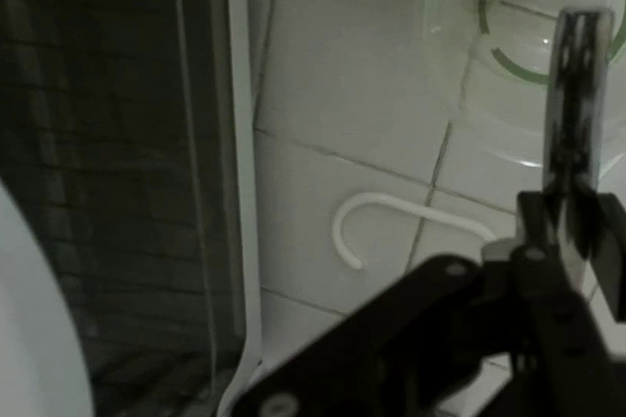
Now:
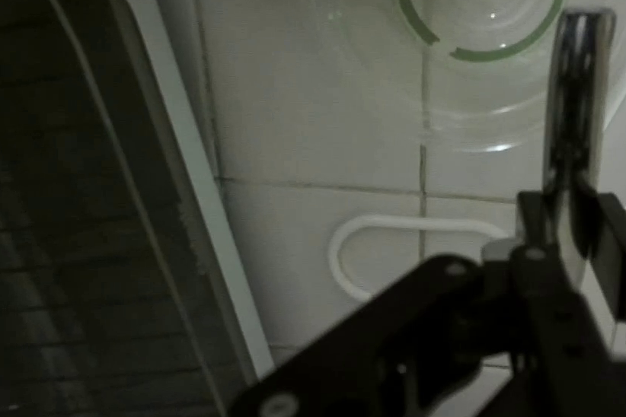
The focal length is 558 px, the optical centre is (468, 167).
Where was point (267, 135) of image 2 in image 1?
[307, 99]
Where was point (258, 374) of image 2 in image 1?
[247, 315]
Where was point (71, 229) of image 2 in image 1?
[115, 142]
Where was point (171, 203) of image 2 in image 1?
[214, 143]
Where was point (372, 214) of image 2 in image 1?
[381, 193]
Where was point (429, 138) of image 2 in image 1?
[451, 139]
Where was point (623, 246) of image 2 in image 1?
on the gripper
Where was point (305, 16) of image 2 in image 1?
[371, 5]
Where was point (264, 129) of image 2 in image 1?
[305, 94]
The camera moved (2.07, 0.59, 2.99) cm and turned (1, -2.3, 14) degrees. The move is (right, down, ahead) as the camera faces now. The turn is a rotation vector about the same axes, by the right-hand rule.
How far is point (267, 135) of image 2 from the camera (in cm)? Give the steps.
Same point in image 1: (307, 99)
Lens distortion: small
Corrected for the turn = (307, 99) rotated by (-1, 2.3, -14) degrees = (321, 147)
Parallax in x = 321 - 267 = 54 px
Pixels from centre = 321 - 468 = -147 px
Depth = (focal length * move right - pixels from centre * move ahead) / parallax = (558 * 2.07 - (-147) * 2.99) / 54 = (1155.06 - (-439.53)) / 54 = 1594.59 / 54 = 29.5 cm
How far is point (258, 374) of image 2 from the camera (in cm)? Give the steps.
Same point in image 1: (247, 315)
Lens distortion: small
Corrected for the turn = (247, 315) rotated by (-1, 2.3, -14) degrees = (314, 369)
Parallax in x = 314 - 258 = 56 px
Pixels from centre = 314 - 468 = -154 px
Depth = (focal length * move right - pixels from centre * move ahead) / parallax = (558 * 2.07 - (-154) * 2.99) / 56 = (1155.06 - (-460.46)) / 56 = 1615.52 / 56 = 28.8 cm
